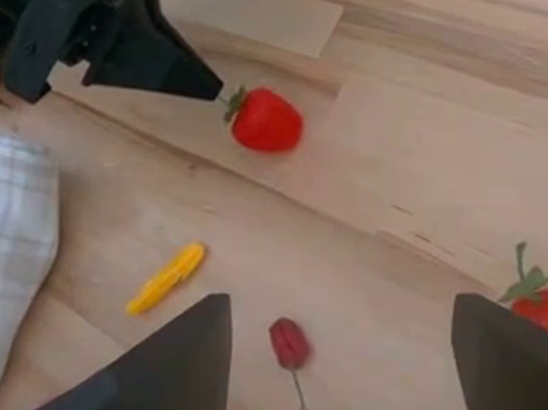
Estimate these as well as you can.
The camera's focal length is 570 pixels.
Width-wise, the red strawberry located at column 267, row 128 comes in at 48 millimetres.
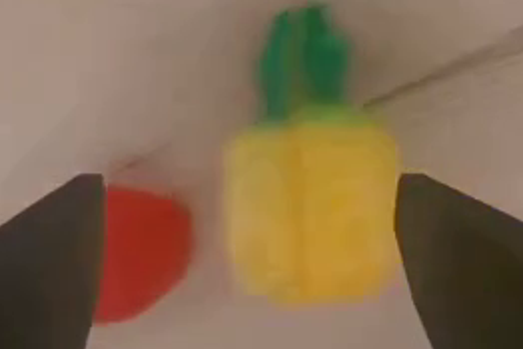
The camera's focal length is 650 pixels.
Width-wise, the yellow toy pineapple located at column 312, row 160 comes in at 44 millimetres.
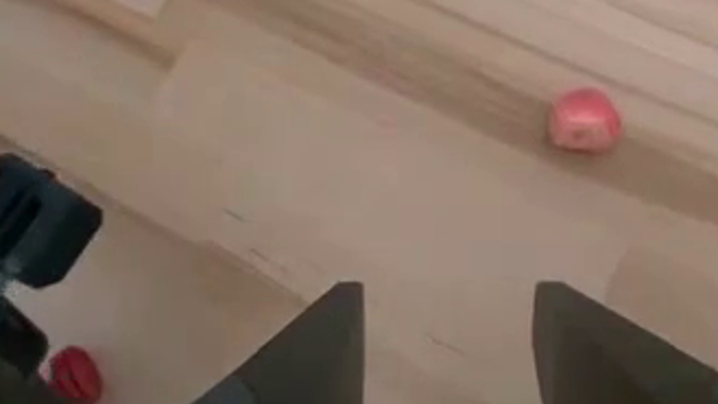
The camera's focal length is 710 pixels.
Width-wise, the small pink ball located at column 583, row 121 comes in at 30 millimetres.
